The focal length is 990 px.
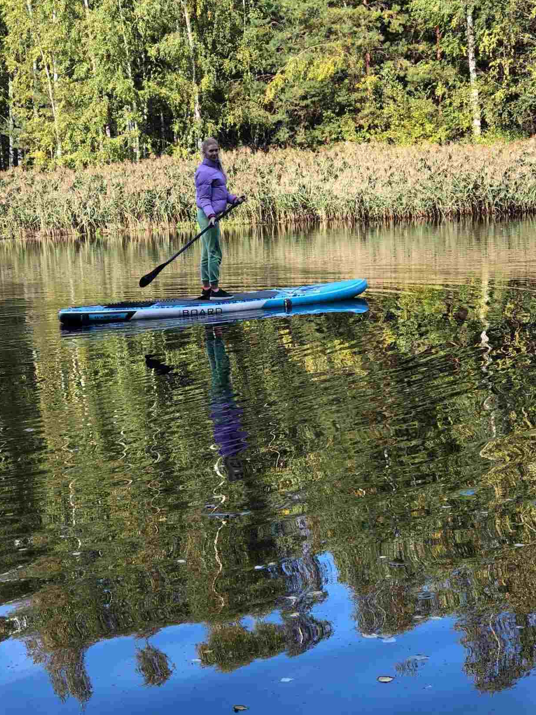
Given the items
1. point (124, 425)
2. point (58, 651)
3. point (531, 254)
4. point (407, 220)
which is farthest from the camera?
point (407, 220)

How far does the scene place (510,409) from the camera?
21.3ft

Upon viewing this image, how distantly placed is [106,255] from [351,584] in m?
19.1

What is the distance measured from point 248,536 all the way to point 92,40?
4102 cm

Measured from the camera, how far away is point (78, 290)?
51.2 ft

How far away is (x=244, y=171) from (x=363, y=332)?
19341 mm

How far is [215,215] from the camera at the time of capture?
1181 centimetres

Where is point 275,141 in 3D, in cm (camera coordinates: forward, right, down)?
(4696, 34, -1023)

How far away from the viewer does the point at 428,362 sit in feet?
27.3

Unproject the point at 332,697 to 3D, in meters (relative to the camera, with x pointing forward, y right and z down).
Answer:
(3.25, 0.21, 1.11)

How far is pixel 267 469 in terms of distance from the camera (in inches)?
222

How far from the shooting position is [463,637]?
3535 mm

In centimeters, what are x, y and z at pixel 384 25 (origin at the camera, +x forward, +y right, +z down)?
(4451, 520, -1487)

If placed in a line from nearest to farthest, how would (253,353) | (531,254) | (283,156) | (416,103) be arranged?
(253,353) → (531,254) → (283,156) → (416,103)

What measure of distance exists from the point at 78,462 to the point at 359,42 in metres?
39.0

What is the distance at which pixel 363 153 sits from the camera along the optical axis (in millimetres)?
29240

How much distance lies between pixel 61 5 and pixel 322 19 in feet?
38.0

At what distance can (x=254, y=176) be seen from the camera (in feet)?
91.7

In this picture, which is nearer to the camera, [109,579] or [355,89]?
[109,579]

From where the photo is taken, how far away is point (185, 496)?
207 inches

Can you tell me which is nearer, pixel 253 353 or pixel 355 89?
pixel 253 353

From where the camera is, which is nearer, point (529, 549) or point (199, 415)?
point (529, 549)

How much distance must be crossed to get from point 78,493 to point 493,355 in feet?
14.1
